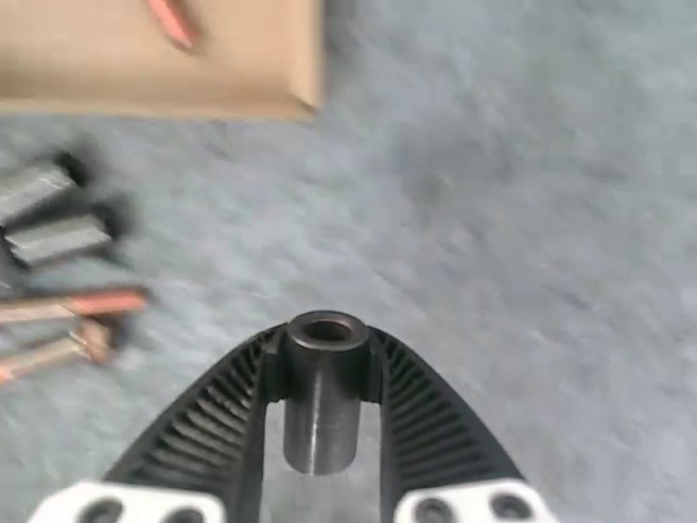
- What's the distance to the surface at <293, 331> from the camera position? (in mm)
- 120 millimeters
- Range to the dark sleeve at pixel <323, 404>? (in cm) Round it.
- 12 centimeters
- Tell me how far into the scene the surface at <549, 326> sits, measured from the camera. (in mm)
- 220 millimeters
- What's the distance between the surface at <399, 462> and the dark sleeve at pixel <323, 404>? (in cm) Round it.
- 3 centimeters
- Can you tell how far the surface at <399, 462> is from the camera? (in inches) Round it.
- 3 inches
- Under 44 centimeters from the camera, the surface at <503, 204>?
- yes
